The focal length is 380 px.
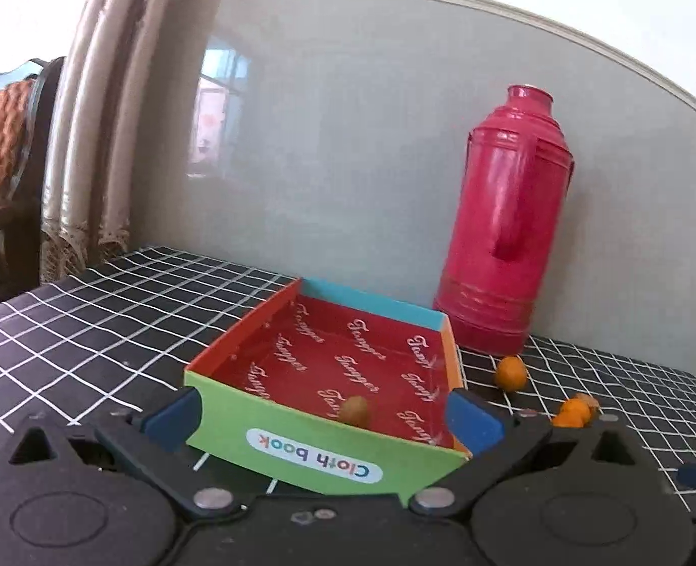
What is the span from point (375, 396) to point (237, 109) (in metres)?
0.535

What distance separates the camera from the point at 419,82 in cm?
53.9

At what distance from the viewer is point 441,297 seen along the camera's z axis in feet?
1.647

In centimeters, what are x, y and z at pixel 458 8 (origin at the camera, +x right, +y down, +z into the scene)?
(19.5, -46.9, 49.6)

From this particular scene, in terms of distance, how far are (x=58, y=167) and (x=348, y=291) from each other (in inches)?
21.36

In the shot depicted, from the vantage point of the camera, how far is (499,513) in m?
0.052

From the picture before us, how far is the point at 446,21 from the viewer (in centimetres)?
50.6

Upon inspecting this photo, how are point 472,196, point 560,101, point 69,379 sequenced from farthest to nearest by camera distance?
point 560,101
point 472,196
point 69,379

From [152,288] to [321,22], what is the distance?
51.3 centimetres

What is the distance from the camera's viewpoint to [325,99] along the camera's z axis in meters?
0.568

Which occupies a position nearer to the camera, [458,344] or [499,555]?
[499,555]

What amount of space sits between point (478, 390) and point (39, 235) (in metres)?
0.798

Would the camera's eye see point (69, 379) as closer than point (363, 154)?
Yes

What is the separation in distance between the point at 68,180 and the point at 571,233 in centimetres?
84.4

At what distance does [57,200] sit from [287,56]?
46.8cm

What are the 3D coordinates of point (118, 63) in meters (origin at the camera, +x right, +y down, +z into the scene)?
(-0.394, -0.395, 0.487)

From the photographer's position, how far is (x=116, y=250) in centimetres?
59.3

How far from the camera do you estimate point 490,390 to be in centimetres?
36.8

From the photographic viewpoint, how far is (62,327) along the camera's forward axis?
28.8 cm

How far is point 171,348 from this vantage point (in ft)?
1.019

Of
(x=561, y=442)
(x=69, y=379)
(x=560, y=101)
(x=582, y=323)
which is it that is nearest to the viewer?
(x=561, y=442)

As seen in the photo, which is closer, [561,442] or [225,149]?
[561,442]

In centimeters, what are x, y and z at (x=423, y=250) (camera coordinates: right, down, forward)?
(12.1, -5.2, 59.5)
